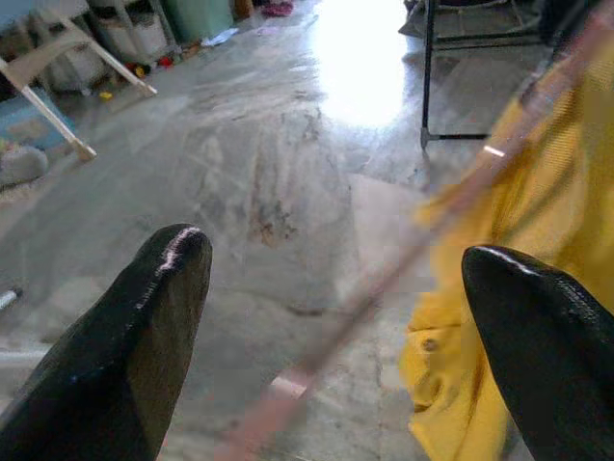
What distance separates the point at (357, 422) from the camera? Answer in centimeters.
75.0 cm
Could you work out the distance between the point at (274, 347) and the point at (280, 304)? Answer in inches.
4.4 in
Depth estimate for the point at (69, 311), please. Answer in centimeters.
103.4 cm
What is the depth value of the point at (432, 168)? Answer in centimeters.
122.7 cm
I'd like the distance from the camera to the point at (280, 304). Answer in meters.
0.956 m
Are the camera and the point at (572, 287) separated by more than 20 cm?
no
